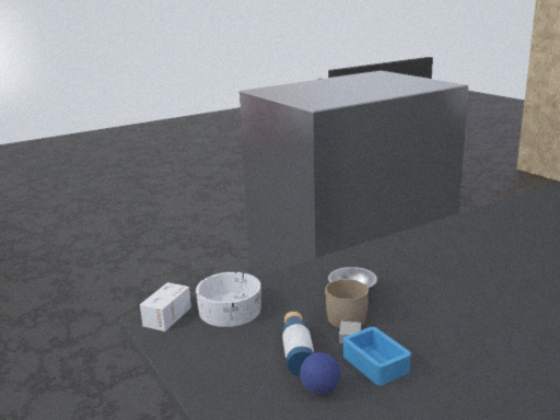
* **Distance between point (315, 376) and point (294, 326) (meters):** 0.128
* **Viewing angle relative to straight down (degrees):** 69
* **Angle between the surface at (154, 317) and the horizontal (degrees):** 90
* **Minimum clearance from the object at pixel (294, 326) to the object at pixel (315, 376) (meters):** 0.006
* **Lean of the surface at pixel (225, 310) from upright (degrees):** 2
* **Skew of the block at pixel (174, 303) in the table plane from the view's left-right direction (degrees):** 66
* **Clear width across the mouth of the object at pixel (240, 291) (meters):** 0.105
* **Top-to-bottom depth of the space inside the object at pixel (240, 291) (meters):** 0.040
